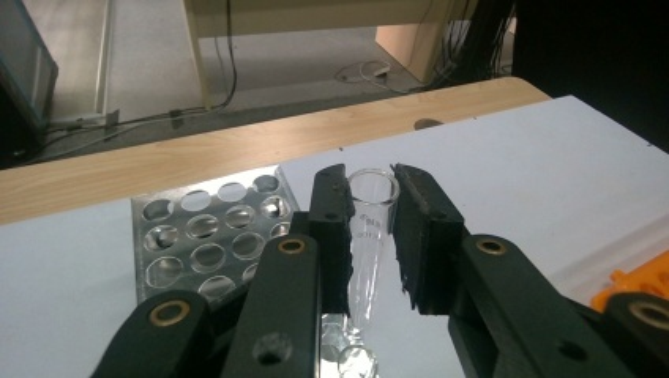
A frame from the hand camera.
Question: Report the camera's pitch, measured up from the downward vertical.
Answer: about 44 degrees

